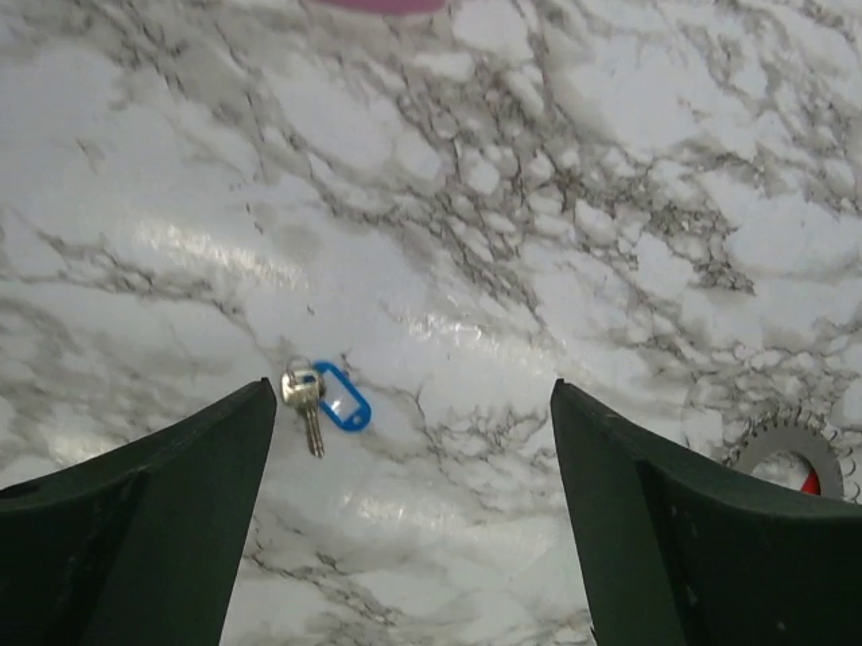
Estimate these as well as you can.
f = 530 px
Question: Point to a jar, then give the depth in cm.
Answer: I don't see the jar anywhere in the frame.

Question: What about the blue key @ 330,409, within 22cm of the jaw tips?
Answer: yes

